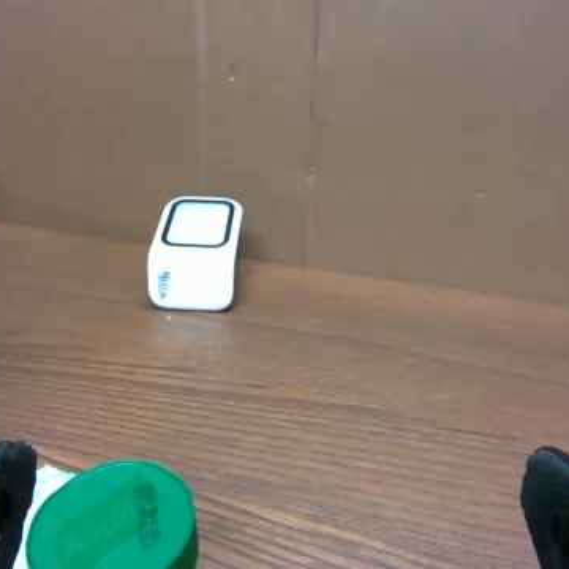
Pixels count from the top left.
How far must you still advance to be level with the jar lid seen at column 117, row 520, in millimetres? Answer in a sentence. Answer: The axial distance from the jaws to the jar lid seen at column 117, row 520 is 76 millimetres.
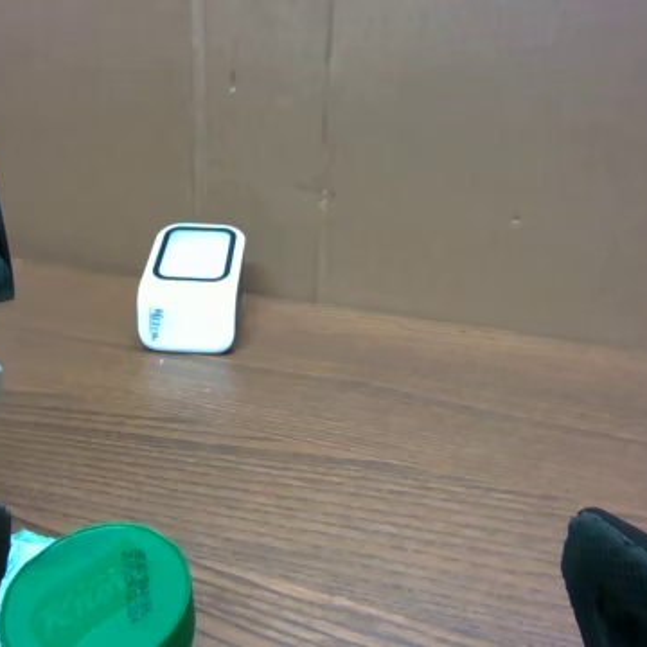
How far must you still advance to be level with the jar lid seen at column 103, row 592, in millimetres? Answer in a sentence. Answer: The axial distance from the jaws to the jar lid seen at column 103, row 592 is 76 millimetres.
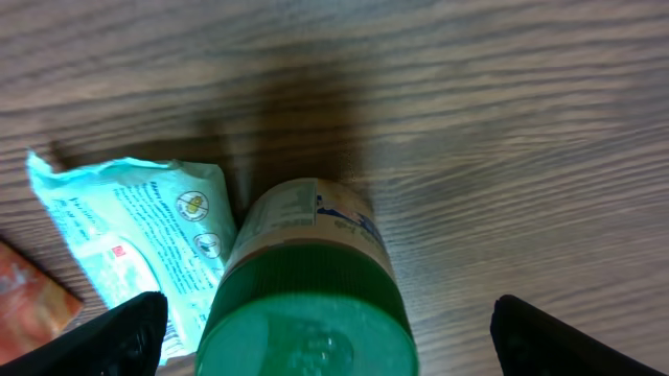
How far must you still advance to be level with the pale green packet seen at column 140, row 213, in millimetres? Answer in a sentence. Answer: The axial distance from the jaws to the pale green packet seen at column 140, row 213 is 47 millimetres.
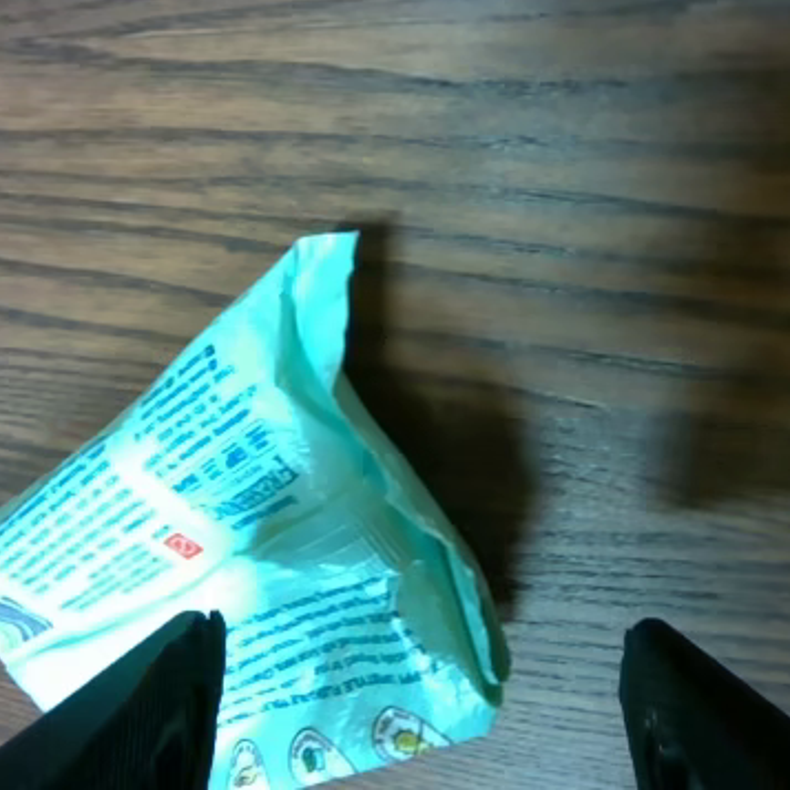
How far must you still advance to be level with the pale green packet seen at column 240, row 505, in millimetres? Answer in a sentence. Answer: The axial distance from the jaws to the pale green packet seen at column 240, row 505 is 15 millimetres.
